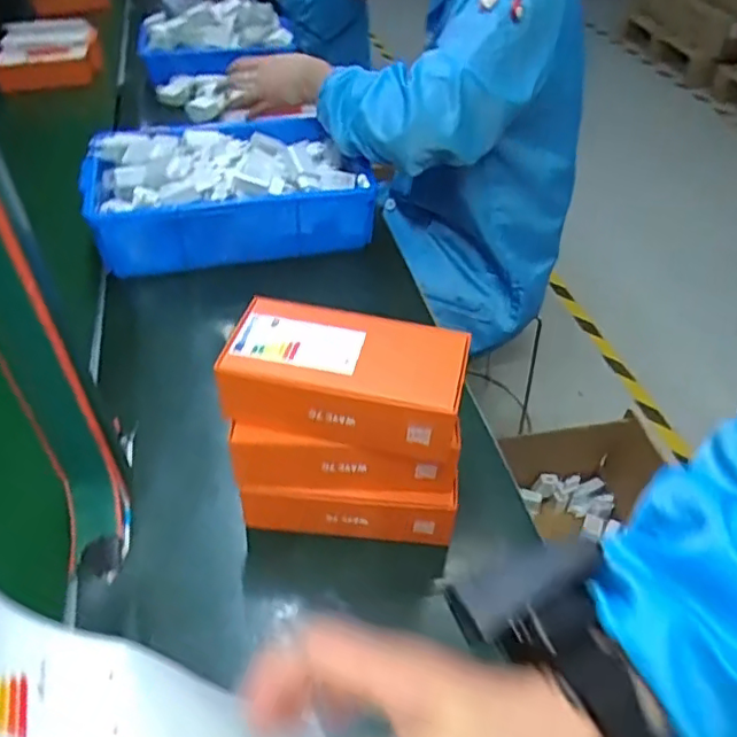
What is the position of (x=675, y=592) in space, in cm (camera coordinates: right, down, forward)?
(12.8, 9.4, 27.8)

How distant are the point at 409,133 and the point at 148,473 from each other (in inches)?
20.82

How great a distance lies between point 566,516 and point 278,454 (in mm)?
921

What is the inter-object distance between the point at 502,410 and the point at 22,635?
5.163 ft

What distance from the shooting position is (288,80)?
1085 millimetres

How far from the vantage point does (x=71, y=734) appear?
23.6 cm

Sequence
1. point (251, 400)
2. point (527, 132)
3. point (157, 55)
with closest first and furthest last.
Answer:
point (251, 400) < point (527, 132) < point (157, 55)

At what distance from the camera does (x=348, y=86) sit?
874mm

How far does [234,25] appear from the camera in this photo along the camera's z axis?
1481 mm

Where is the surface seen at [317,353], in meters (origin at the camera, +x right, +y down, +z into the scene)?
(-0.039, -0.012, 0.512)

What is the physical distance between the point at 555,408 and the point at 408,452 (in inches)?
52.00

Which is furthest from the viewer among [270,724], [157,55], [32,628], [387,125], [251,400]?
[157,55]

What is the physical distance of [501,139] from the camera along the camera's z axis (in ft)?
3.230

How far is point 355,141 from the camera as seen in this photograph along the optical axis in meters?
0.885

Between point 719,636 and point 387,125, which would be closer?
point 719,636

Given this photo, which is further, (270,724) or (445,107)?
(445,107)

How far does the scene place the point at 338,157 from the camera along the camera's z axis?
971mm

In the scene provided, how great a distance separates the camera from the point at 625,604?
11.11 inches

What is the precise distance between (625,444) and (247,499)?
2.859 ft

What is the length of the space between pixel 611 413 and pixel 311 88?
1.128 metres

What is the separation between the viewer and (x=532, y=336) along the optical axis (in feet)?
6.013

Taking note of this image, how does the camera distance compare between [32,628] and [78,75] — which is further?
[78,75]

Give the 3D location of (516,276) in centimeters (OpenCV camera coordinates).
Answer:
(24.9, -15.6, 112.2)
